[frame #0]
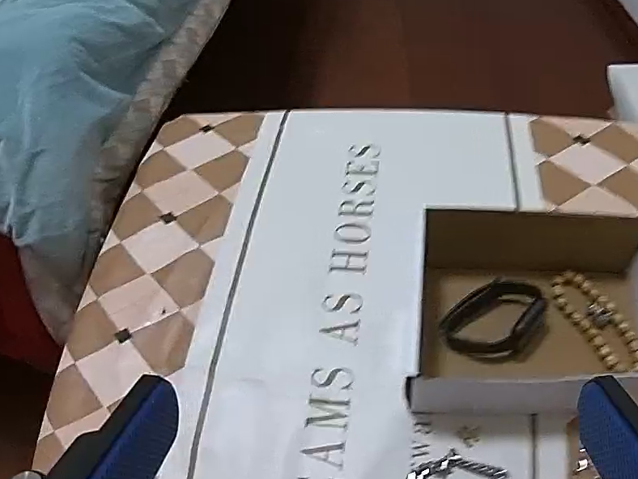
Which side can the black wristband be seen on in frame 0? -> right
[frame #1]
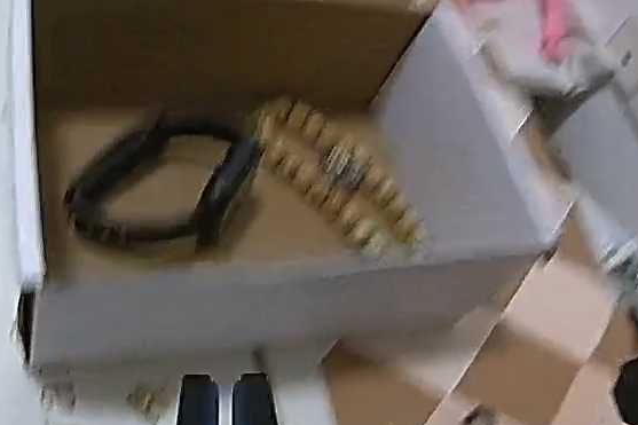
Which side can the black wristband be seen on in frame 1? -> left
